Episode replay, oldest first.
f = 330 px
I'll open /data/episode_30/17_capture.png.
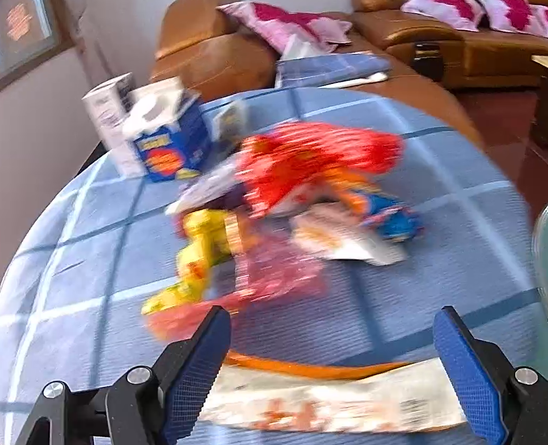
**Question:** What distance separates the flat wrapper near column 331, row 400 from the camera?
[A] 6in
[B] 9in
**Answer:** A

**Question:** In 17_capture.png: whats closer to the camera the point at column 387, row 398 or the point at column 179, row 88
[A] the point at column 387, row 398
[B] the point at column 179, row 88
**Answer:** A

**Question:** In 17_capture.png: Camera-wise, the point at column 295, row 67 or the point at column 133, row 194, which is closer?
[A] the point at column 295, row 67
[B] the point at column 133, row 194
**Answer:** B

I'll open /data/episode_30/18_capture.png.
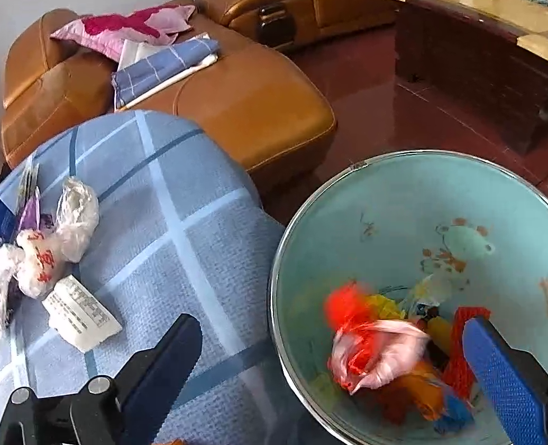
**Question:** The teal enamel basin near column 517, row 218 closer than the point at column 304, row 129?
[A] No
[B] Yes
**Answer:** B

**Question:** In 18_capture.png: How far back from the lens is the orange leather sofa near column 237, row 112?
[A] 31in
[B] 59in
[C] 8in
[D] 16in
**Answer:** A

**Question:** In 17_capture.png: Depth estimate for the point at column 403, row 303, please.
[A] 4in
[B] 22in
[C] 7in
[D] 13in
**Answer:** C

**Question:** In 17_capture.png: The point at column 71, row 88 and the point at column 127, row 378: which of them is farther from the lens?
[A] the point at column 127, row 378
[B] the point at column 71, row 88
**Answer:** B

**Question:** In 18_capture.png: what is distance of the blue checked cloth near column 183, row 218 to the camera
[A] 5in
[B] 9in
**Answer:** B

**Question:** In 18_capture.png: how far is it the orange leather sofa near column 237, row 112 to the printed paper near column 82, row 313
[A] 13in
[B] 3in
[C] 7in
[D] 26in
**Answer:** D

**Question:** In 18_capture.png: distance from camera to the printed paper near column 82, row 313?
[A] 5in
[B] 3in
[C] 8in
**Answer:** C

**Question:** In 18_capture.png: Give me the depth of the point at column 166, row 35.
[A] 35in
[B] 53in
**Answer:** B

